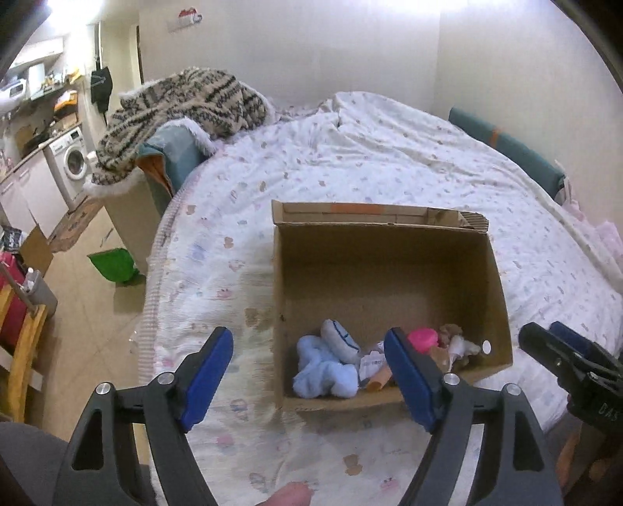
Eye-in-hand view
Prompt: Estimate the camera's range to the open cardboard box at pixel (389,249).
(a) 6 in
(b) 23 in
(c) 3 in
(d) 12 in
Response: (d)

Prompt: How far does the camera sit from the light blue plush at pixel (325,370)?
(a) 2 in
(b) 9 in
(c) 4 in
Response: (b)

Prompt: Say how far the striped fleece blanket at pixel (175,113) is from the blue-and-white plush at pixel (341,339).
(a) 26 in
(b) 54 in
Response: (a)

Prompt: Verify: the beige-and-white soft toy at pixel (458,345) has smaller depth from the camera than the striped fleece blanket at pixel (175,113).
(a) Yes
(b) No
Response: (a)

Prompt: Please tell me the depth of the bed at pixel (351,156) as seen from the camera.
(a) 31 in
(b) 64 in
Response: (a)

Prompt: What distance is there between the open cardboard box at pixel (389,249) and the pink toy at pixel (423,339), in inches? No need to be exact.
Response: 5 in.

